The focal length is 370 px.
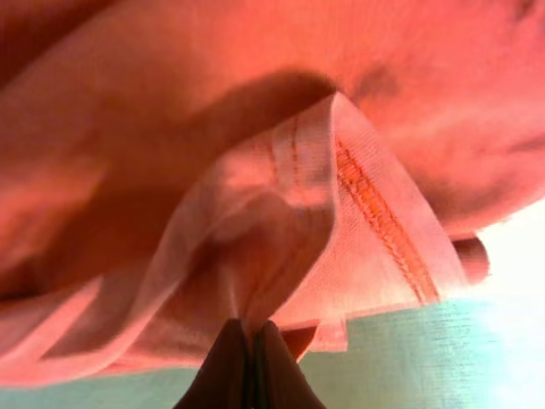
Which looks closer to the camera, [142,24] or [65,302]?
[142,24]

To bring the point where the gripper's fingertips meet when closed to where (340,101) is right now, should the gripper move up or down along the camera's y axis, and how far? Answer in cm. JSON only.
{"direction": "up", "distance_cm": 6.3}

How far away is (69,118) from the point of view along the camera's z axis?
0.395 ft

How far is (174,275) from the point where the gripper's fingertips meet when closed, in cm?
5.0

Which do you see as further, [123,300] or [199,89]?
[123,300]

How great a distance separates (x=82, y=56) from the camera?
10.8cm

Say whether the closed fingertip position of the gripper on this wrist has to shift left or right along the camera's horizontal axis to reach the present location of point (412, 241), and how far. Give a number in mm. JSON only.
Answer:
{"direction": "right", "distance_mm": 49}

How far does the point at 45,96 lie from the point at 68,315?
0.293ft

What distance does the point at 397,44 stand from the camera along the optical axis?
0.10 m

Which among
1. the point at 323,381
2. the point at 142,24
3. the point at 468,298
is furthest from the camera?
the point at 323,381

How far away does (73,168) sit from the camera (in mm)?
131

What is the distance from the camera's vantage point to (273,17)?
0.334ft

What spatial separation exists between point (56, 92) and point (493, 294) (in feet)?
0.54

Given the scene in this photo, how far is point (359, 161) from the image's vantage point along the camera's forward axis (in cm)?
10.8

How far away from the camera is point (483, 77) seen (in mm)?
104

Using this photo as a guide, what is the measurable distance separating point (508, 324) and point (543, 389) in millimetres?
38

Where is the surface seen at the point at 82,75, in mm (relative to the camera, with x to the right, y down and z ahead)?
(-60, -41, 112)

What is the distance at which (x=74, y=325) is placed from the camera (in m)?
0.15

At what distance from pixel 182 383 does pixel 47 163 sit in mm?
119

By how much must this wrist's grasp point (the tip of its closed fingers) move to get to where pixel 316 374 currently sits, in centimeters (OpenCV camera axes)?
(2.5, 4.0, 6.9)

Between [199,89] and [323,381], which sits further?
[323,381]

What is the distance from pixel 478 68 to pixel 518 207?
4.5 cm

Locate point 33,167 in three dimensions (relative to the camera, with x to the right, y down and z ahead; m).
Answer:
(-0.087, -0.013, 0.128)

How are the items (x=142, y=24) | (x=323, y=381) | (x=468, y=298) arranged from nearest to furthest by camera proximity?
(x=142, y=24) < (x=468, y=298) < (x=323, y=381)

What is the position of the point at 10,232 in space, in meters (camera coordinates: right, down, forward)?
(-0.106, 0.011, 0.141)

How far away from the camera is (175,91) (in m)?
0.12
